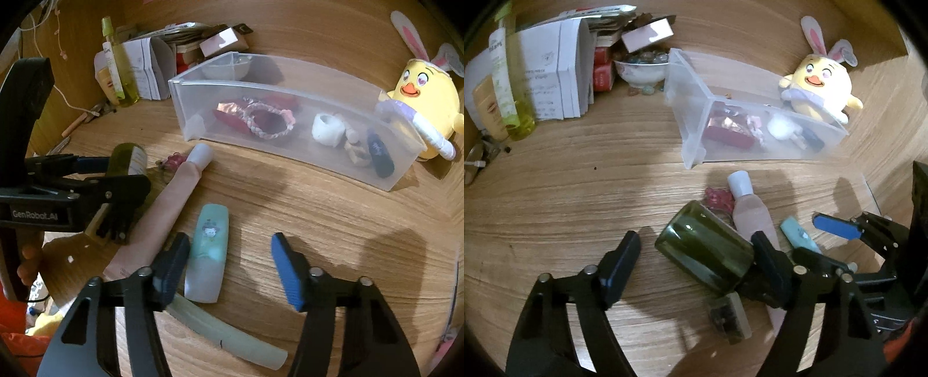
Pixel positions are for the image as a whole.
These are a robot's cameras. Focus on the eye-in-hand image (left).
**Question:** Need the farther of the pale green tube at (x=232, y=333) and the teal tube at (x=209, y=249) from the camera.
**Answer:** teal tube

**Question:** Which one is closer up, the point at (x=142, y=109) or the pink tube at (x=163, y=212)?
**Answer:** pink tube at (x=163, y=212)

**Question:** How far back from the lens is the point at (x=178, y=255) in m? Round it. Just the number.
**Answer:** 0.09

